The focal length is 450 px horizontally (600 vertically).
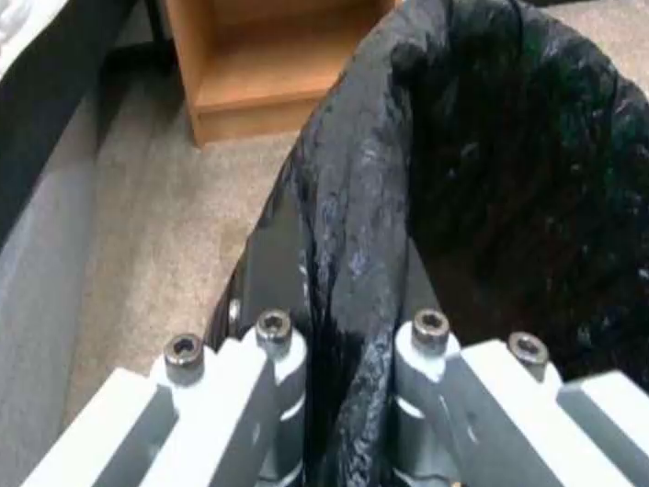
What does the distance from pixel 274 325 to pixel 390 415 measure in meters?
0.029

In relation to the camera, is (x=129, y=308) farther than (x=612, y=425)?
Yes

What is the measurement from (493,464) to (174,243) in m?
0.687

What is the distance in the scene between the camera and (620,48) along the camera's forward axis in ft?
3.115

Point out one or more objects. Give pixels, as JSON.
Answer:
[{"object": "bag", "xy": [540, 171]}]

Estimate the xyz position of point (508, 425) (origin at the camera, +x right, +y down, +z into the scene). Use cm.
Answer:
(2.9, 2.2, 7.5)

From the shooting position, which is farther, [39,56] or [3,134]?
[39,56]

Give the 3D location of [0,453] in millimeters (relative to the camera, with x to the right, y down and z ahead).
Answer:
(-288, 141, 376)

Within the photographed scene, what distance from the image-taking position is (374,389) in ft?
0.318

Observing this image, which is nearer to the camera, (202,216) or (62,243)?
(62,243)

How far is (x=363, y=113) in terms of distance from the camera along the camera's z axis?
13.3cm

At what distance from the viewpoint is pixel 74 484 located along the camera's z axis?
6.4 centimetres

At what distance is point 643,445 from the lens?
0.242ft

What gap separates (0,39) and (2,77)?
0.148 ft

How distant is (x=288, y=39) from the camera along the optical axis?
963 mm

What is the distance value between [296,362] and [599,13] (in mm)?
1196

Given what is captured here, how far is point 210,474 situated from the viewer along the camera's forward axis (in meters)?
0.065

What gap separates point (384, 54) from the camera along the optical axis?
14.6 cm
